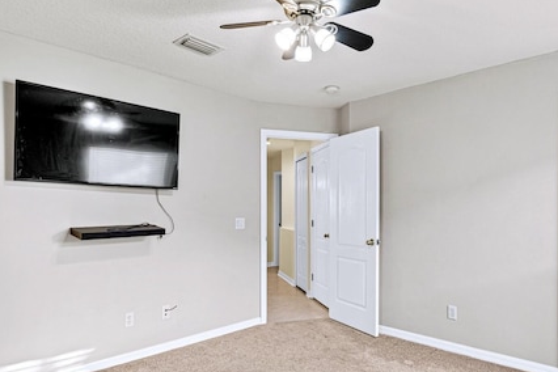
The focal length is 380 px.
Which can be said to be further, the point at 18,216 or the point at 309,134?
the point at 309,134

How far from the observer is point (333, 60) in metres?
3.18

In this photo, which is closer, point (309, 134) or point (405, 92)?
point (405, 92)

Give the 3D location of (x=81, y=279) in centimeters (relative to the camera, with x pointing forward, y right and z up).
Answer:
(308, -154, -75)

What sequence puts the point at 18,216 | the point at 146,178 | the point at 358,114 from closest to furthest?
the point at 18,216
the point at 146,178
the point at 358,114

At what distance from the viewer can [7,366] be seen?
270 centimetres

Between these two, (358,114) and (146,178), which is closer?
(146,178)

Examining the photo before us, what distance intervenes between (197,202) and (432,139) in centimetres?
236

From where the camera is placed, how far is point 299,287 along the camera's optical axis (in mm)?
6156

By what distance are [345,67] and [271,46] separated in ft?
2.39

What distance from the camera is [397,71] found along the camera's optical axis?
338 centimetres

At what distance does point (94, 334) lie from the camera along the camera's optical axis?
10.2ft

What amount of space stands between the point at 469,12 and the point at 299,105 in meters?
2.35

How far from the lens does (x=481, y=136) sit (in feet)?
10.6

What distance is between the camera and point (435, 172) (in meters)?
3.53

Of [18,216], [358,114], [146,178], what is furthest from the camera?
[358,114]

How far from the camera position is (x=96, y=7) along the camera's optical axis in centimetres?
250

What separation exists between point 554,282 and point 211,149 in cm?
326

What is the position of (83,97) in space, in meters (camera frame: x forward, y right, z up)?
(3.09, -1.47, 0.65)

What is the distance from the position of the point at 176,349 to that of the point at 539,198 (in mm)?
3392

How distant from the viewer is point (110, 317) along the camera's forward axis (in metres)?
3.21

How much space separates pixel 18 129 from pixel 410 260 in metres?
3.39

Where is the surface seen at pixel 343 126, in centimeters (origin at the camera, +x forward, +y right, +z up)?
(454, 78, 69)
